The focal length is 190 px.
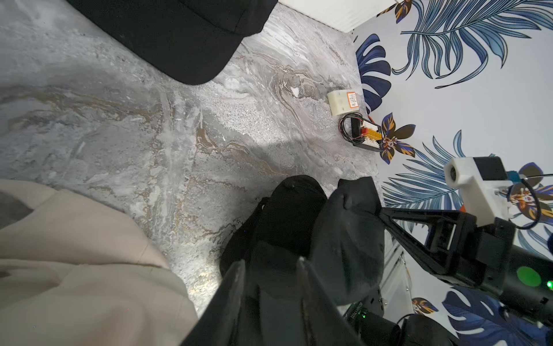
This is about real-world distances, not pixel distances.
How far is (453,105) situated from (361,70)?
0.843 ft

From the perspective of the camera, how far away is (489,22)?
15.87 inches

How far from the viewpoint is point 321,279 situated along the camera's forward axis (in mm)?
180

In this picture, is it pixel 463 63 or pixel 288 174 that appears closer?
pixel 288 174

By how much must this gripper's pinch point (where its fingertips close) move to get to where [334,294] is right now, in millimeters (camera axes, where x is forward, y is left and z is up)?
(91, -60, -67)

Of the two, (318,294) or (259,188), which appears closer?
(318,294)

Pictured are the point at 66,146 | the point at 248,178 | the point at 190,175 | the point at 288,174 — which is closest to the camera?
the point at 66,146

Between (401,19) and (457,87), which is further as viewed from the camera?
(401,19)

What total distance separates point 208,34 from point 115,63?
104 millimetres

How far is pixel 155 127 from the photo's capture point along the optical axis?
196mm

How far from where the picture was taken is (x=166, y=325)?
0.120m

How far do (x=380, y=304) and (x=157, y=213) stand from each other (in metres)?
0.501

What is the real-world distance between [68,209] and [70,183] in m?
0.024

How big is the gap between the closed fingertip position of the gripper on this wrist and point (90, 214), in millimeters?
147

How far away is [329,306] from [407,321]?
1.313ft

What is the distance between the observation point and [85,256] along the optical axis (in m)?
0.134

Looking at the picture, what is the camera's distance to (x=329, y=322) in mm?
60

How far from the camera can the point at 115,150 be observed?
0.569 feet

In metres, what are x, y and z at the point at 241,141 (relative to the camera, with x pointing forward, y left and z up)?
(0.261, 0.042, 0.029)

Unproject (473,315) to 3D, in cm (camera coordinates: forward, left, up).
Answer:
(48.5, -50.4, -35.5)

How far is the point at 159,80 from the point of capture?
20.4cm

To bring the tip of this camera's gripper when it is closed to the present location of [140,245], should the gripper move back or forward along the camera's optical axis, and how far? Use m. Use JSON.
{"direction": "forward", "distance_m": 0.061}

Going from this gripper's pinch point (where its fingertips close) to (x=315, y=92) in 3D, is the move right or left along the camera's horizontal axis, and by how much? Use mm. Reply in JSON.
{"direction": "right", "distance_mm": 86}

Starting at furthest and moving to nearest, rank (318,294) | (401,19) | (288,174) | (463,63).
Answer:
1. (401,19)
2. (463,63)
3. (288,174)
4. (318,294)

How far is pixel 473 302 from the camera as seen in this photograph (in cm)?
48.3

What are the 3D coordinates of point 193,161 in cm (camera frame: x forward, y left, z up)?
(21.6, 8.8, 0.3)

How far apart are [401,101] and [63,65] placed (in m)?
0.661
